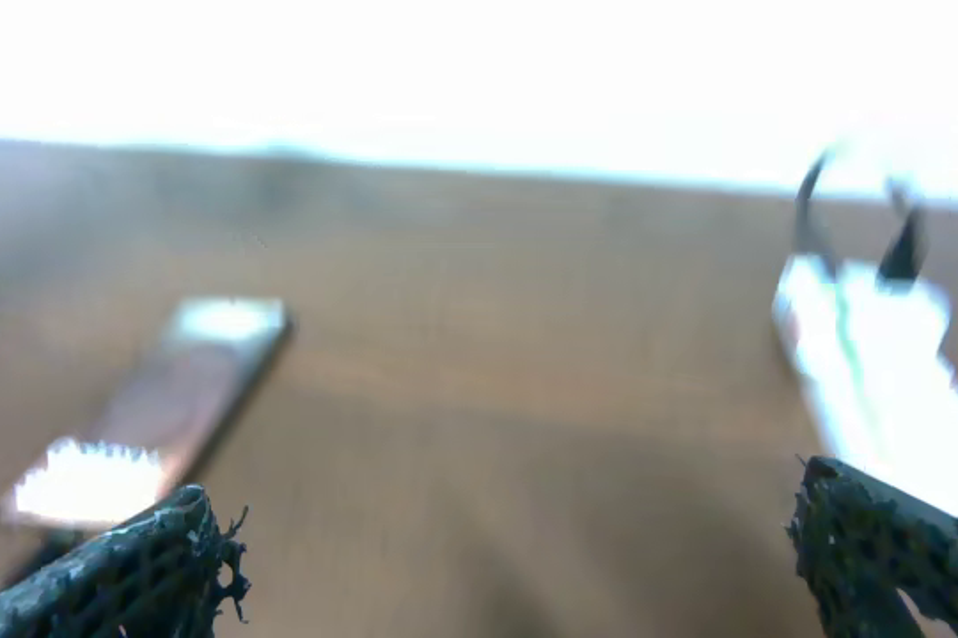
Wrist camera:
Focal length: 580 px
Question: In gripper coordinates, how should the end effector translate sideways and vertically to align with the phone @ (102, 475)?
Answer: You'd move 17.9 centimeters to the left and 10.5 centimeters down.

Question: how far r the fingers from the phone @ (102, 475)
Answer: About 24.8 centimeters straight-line.

